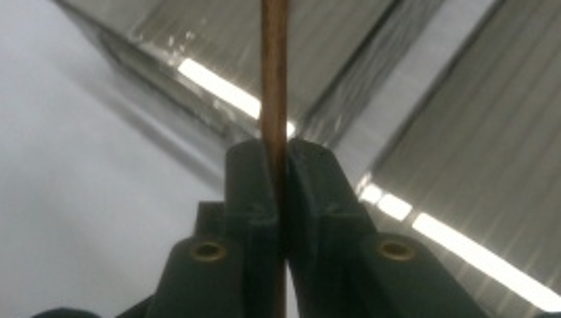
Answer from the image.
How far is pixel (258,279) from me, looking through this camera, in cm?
Approximately 7.1cm
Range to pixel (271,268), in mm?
Approximately 71mm
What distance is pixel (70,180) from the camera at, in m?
Approximately 0.256m
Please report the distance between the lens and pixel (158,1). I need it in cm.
Approximately 28.6cm
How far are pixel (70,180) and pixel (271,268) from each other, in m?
Approximately 0.222m
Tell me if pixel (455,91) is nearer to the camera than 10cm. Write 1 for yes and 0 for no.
0
